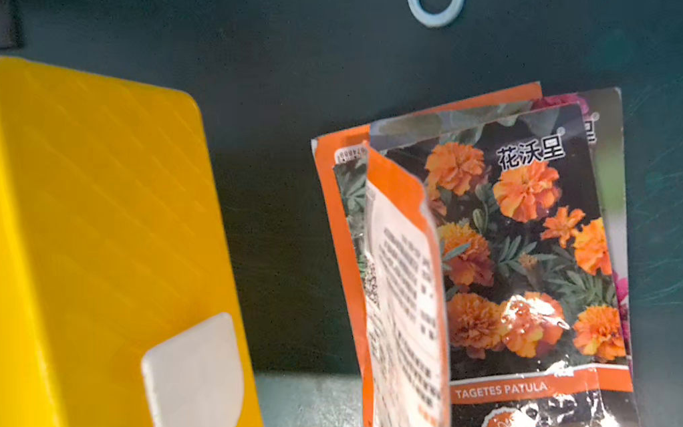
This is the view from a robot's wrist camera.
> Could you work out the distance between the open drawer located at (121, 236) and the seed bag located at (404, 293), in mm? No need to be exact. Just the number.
86
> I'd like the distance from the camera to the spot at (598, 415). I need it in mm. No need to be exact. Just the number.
175
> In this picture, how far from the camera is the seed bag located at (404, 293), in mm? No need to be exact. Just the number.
97
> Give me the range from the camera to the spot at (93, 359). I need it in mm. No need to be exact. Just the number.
129
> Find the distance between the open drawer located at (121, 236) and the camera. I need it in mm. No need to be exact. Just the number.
141
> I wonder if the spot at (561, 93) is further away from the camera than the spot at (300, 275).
No.
